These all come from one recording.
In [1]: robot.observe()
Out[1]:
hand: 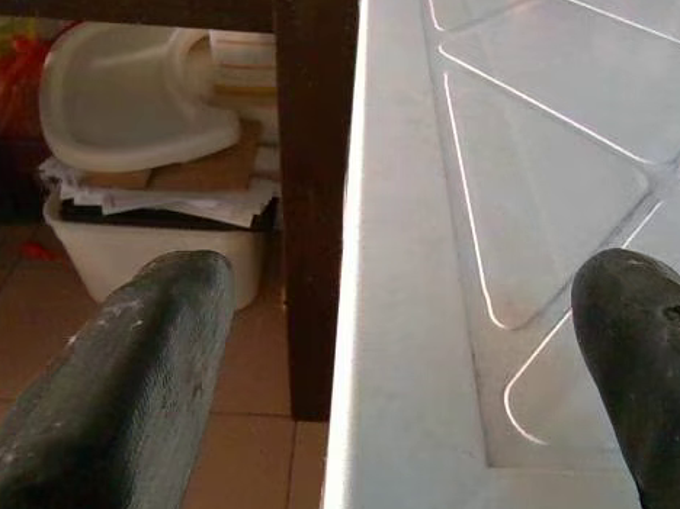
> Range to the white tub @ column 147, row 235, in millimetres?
about 855 millimeters
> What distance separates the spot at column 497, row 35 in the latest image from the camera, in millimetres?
about 254 millimeters
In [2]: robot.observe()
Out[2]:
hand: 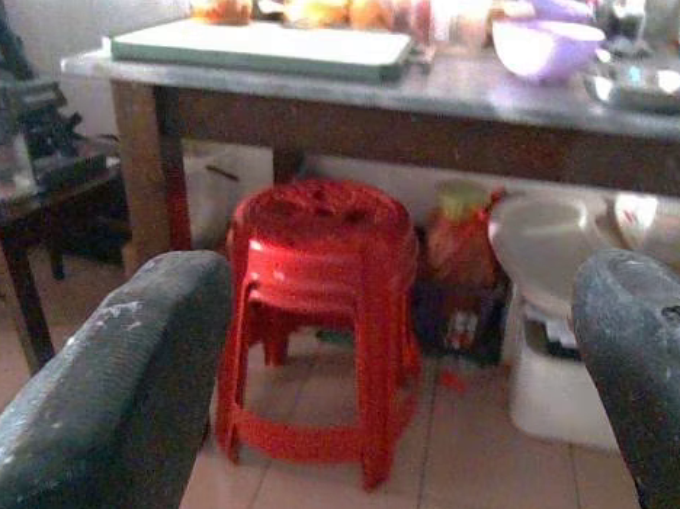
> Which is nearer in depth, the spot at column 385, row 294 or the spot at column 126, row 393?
the spot at column 126, row 393
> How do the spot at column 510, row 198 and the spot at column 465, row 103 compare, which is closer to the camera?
the spot at column 465, row 103
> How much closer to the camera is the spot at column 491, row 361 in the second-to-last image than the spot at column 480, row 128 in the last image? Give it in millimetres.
507 millimeters
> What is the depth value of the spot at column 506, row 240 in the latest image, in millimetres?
about 1169 millimeters
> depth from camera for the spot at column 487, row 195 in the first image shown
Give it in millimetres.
about 168 millimeters
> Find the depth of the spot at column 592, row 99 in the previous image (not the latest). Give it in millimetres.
about 215 millimeters
